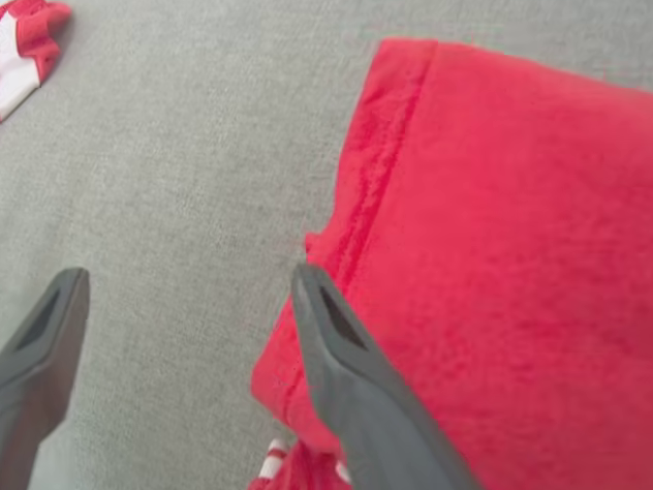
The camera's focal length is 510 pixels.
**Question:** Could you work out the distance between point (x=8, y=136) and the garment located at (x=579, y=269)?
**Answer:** About 14.3 inches

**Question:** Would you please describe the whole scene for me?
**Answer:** A large piece of red fabric with a stitched hem lies on a plain grey surface, with some red-and-white fabric at its lower edge. Another bit of red and white fabric is partly visible in the top left corner. Two dark grey gripper fingers reach in from the bottom of the view, one of them over the edge of the red fabric.

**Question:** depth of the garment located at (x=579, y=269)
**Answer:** About 5.8 inches

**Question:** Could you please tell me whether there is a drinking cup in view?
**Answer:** No, there is no drinking cup in view.

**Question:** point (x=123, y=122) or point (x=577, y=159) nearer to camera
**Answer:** Point (x=577, y=159)

